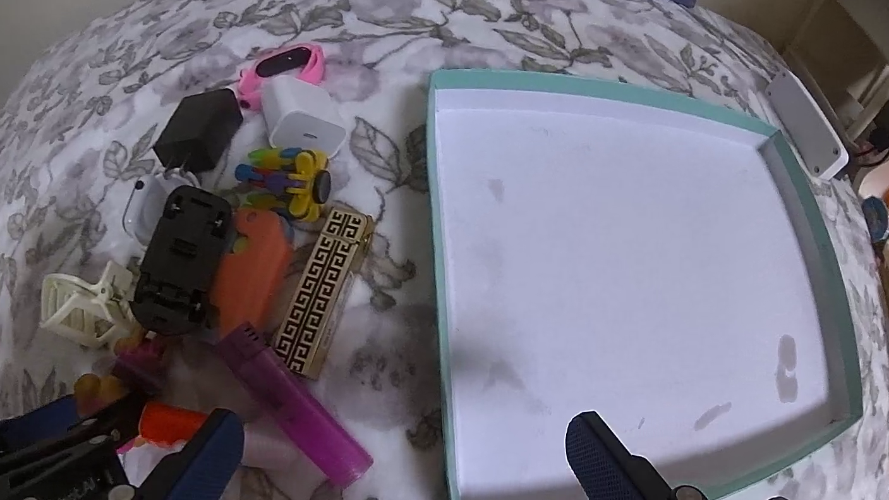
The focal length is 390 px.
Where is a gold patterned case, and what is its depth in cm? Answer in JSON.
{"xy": [323, 287], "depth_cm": 16.7}
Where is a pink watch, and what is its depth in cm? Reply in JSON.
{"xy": [288, 66], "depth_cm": 23.8}
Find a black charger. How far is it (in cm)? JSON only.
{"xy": [198, 130], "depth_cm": 18.5}
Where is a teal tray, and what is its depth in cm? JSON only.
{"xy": [615, 265], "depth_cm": 17.5}
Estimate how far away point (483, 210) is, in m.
0.19
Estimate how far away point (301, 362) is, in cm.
15.7
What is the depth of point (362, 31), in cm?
25.2
